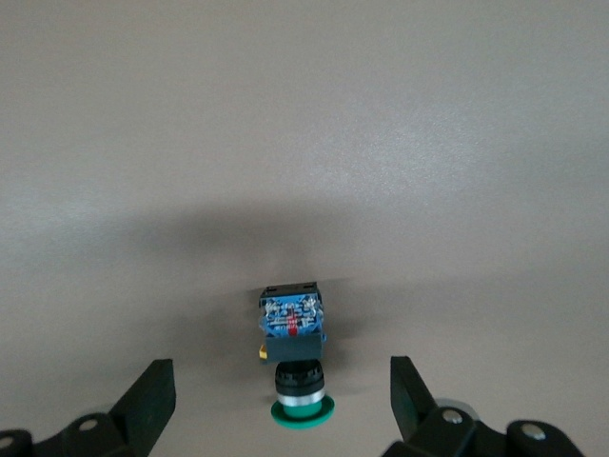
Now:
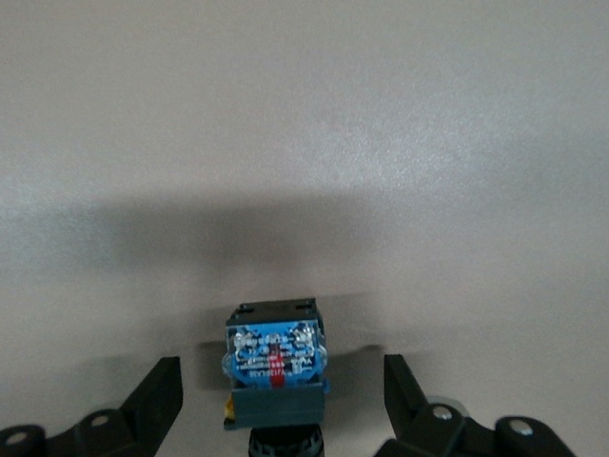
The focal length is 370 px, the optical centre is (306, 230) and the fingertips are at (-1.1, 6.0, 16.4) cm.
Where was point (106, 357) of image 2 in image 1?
[162, 316]
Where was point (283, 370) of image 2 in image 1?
[296, 325]
